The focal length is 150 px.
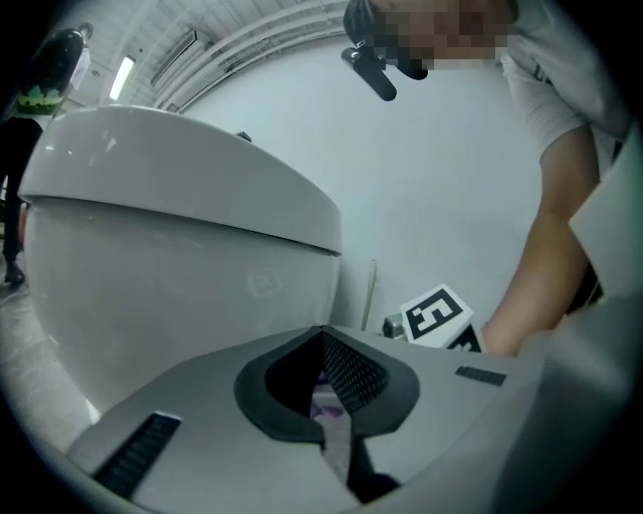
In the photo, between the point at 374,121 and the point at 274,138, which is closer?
the point at 374,121

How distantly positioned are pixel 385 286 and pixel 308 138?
2.568 ft

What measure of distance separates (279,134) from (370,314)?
101.8 cm

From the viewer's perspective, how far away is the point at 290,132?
0.689 meters

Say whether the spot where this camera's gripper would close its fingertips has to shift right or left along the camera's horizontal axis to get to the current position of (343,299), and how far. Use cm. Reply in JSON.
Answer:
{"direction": "right", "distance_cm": 7.4}

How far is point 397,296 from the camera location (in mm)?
506

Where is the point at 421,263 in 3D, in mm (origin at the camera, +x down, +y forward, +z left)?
(28, 488, -359)

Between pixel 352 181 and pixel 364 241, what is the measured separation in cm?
25.8

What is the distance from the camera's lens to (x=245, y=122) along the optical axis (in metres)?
0.799

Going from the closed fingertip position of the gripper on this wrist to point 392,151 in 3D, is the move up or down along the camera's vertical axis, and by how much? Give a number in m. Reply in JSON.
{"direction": "up", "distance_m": 0.503}

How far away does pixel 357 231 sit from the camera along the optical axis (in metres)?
0.562

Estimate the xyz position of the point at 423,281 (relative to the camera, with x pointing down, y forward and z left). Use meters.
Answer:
(0.093, 0.482, -0.366)

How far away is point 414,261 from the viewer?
0.496m

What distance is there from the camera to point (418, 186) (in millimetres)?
502

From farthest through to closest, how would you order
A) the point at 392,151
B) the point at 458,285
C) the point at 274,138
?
1. the point at 274,138
2. the point at 392,151
3. the point at 458,285

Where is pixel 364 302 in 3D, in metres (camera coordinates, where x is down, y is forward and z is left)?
(0.176, 0.542, -0.159)

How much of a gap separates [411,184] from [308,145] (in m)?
0.513

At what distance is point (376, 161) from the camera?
55.7 cm

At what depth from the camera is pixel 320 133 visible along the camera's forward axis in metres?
0.641

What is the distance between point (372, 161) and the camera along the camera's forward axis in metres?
0.562

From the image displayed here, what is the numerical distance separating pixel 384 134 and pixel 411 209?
39.0 cm

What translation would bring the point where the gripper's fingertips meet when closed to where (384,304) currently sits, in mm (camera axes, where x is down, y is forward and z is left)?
(126, 408, -221)

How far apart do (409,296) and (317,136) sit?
0.834m

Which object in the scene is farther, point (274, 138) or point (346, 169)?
point (274, 138)

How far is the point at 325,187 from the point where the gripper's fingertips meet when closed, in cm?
61.0

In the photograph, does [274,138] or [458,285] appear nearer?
[458,285]

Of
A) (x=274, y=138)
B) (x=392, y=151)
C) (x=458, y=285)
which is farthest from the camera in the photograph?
(x=274, y=138)
